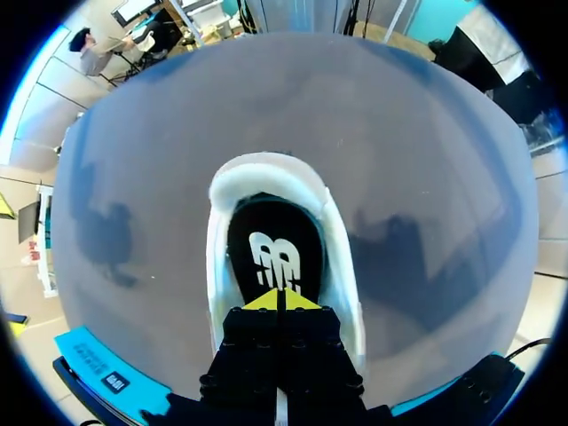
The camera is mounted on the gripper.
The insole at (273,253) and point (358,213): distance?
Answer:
approximately 11 centimetres
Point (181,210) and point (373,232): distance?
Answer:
approximately 21 centimetres
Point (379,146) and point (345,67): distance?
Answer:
approximately 13 centimetres
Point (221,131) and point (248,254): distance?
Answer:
approximately 16 centimetres
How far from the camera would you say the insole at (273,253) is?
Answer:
approximately 11 centimetres
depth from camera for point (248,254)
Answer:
approximately 11 centimetres
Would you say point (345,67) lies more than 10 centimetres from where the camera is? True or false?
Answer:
true
